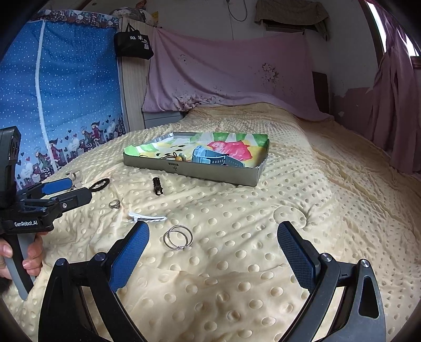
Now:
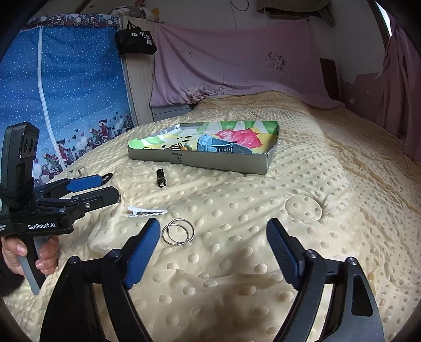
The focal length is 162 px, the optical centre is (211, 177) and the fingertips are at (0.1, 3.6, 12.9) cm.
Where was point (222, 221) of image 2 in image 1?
[218, 228]
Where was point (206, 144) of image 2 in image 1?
[200, 156]
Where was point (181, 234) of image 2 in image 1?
[181, 239]
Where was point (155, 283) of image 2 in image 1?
[161, 283]
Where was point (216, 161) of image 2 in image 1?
[210, 172]
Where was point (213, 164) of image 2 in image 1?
[207, 175]
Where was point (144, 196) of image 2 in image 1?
[143, 203]
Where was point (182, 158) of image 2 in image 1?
[178, 168]
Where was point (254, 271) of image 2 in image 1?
[248, 270]
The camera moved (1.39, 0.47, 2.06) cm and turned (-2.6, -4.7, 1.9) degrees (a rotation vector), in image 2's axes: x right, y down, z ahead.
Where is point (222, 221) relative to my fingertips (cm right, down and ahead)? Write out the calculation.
Match in image 1: (218, 228)
Lens distortion: small
With the camera's turn undone = (218, 228) rotated by (2.6, 4.7, -1.9) degrees = (233, 220)
Parallax in x = 233 - 222 = 11 px
Pixels from centre = 233 - 211 = 22 px
Depth = (focal length · move right - pixels from centre · move ahead) / parallax = (162 · 1.39 - 22 · 2.06) / 11 = (225.18 - 45.32) / 11 = 179.86 / 11 = 16.4 cm
Right of the camera = (x - centre x) · depth / focal length = (222 - 211) · 16.4 / 162 = 1.1 cm
Down from the camera = (y - centre y) · depth / focal length = (221 - 177) · 16.4 / 162 = 4.5 cm
Offset = (right, down, depth) - fingertips = (1.1, 4.5, 16.4) - (0.1, 3.6, 12.9) = (1.0, 0.9, 3.5) cm
Between the fingers? no
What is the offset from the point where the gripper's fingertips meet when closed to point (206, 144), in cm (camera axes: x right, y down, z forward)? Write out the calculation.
Match in image 1: (200, 156)
Lens distortion: small
With the camera's turn undone = (200, 156) rotated by (2.6, 4.7, -1.9) degrees = (212, 149)
Parallax in x = 212 - 206 = 6 px, too small to triangulate
Depth ≈ 31.2 cm
Right of the camera = (x - centre x) · depth / focal length = (206 - 211) · 31.2 / 162 = -1.0 cm
Down from the camera = (y - centre y) · depth / focal length = (144 - 177) · 31.2 / 162 = -6.4 cm
Offset = (right, down, depth) - fingertips = (-1.0, -6.4, 31.2) - (0.1, 3.6, 12.9) = (-1.1, -10.0, 18.3) cm
Between the fingers? no
